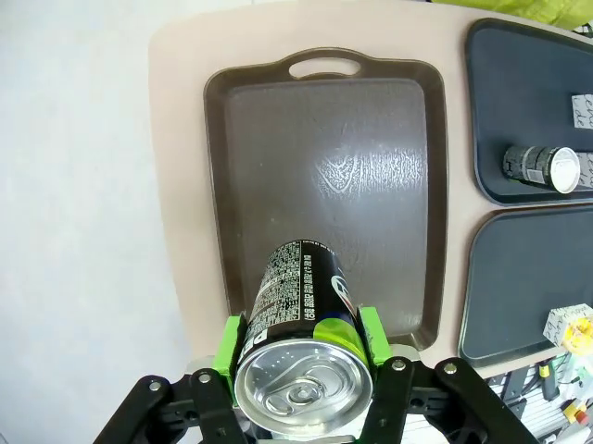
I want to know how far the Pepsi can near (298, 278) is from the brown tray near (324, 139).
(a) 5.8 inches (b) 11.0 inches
b
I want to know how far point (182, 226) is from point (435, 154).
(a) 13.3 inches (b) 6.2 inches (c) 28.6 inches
a
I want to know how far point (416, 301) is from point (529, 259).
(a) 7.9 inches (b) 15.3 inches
a
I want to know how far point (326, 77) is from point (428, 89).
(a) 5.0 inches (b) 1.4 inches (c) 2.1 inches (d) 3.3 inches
a
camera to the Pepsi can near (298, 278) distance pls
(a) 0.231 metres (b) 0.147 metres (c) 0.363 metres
b
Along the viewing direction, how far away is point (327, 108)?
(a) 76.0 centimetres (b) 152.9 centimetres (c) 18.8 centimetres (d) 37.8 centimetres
d
